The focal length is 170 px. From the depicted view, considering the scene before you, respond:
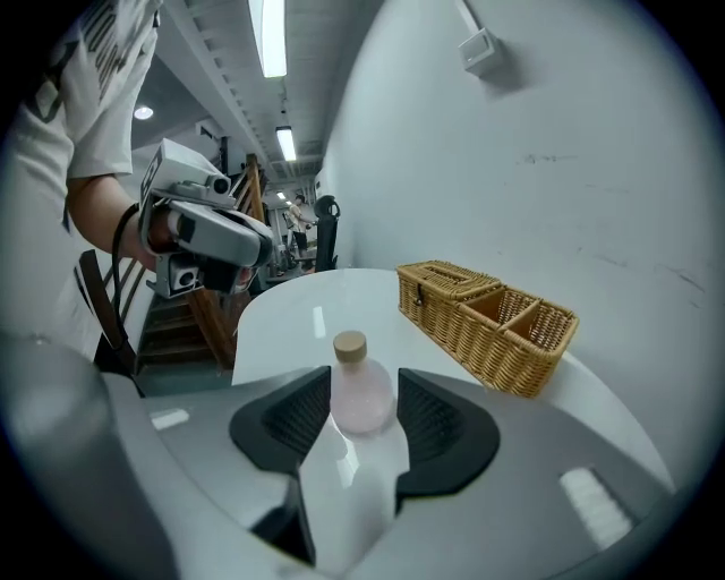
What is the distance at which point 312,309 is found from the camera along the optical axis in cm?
46.2

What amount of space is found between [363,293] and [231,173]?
5.94 metres

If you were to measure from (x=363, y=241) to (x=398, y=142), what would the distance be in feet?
2.85

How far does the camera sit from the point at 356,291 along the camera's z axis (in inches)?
21.72

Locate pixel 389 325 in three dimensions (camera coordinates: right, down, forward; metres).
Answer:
(0.054, 0.086, 0.370)

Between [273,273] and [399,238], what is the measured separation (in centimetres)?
285.0

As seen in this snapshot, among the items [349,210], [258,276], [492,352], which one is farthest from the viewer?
[258,276]

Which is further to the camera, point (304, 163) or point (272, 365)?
point (304, 163)

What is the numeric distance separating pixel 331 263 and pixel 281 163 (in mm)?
3462

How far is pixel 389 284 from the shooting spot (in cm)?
57.8

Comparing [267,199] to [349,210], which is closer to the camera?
[349,210]

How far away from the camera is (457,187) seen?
0.42 metres

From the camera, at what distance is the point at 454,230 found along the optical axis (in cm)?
46.8

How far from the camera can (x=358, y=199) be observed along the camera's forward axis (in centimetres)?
136.0

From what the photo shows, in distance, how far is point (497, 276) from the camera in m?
0.36

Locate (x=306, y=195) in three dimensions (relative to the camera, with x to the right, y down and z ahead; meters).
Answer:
(-1.379, -2.177, 3.686)

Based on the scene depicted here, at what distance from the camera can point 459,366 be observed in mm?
245

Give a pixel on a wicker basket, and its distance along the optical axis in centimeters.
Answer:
(486, 322), 19.7 centimeters

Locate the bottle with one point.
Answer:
(360, 390)
